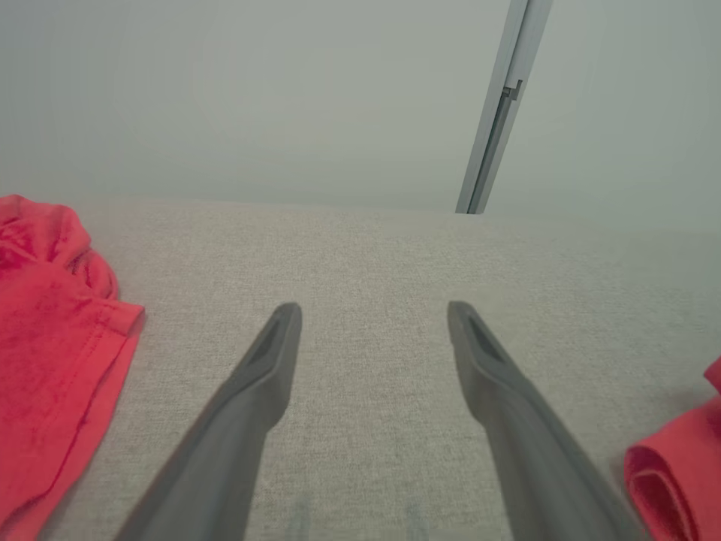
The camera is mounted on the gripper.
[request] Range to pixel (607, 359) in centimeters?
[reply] 24.6cm
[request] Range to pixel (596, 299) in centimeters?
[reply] 30.5cm
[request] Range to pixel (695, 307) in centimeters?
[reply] 31.1cm
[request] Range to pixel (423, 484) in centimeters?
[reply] 17.3cm
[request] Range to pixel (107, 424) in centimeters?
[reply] 18.1cm
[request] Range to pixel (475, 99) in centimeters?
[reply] 65.4cm
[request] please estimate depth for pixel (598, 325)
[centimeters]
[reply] 27.4cm
